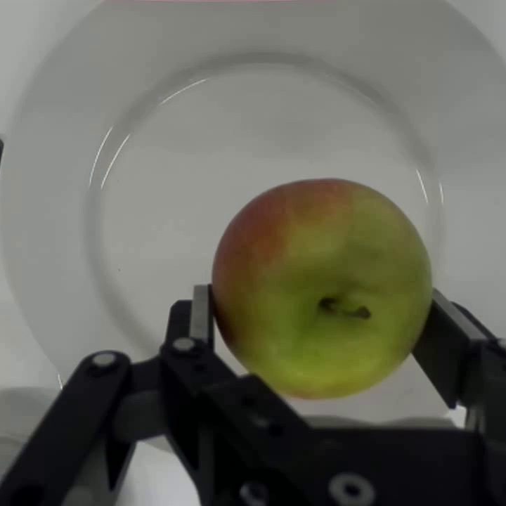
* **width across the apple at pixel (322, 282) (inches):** 2.5
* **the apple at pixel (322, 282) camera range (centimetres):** 13.3
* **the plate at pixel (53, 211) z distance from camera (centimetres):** 24.6
